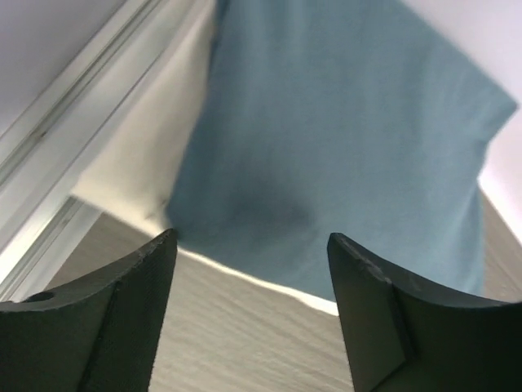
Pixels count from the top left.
<question>What's the approach distance from the fingertips to the blue cloth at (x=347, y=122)? In centimetres, please. Number only.</question>
<answer>7.6</answer>
<question>How far to the left or right of where the gripper is pointing is the blue cloth? In centimetres, please. Number only. Use signs: + is right.</question>
<answer>5.5</answer>
